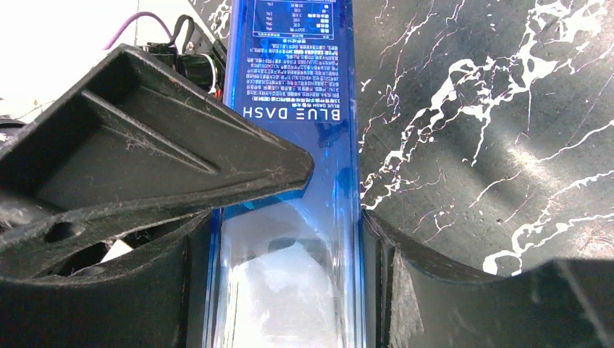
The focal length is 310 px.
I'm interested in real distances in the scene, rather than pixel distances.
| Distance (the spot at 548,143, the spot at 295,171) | 226 mm. |
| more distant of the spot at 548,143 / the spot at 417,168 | The spot at 417,168. |
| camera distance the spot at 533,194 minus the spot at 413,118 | -56 mm. |
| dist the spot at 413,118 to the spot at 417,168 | 50 mm. |
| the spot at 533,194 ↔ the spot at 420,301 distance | 240 mm. |
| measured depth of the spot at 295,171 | 111 mm. |
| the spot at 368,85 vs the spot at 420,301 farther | The spot at 368,85. |
